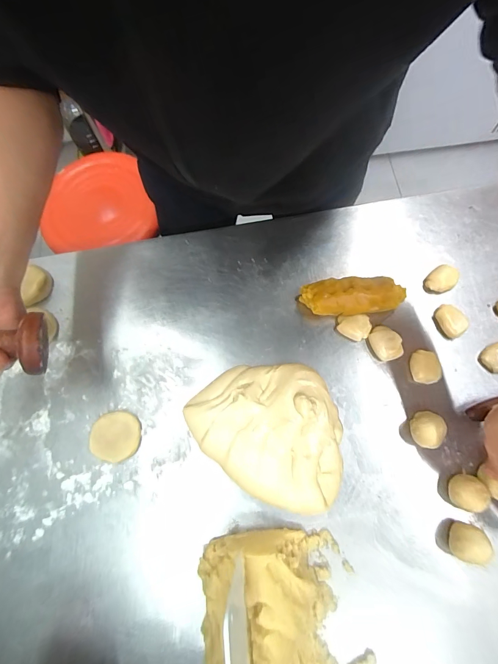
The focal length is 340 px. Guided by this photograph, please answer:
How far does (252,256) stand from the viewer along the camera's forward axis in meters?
0.53

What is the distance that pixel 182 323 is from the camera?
19.90 inches

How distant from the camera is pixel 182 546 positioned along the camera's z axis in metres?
0.42

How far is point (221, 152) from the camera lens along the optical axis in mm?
278

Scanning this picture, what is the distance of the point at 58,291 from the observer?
533 mm

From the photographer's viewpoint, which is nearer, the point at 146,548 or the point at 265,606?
the point at 265,606

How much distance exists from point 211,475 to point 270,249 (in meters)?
0.34

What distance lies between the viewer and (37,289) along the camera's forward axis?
0.51 meters

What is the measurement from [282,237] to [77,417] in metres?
0.40

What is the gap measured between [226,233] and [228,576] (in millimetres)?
458

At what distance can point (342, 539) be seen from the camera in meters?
0.41

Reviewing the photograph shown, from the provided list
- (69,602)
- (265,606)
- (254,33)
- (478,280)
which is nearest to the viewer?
(254,33)

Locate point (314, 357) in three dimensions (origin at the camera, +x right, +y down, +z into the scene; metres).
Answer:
(0.094, 0.036, 0.488)

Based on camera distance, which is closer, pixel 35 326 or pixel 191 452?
pixel 35 326

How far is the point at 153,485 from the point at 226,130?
0.41m

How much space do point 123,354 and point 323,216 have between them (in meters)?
0.38

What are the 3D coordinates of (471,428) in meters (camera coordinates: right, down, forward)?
(0.290, 0.125, 0.446)

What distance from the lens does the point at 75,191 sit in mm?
856

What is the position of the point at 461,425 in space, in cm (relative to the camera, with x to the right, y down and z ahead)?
(27.8, 12.3, 44.8)

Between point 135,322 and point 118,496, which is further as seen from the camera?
point 135,322

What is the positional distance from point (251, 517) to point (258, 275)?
0.33 m

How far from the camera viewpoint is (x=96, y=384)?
48.3cm

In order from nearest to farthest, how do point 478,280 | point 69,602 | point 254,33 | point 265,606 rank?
point 254,33 < point 265,606 < point 69,602 < point 478,280
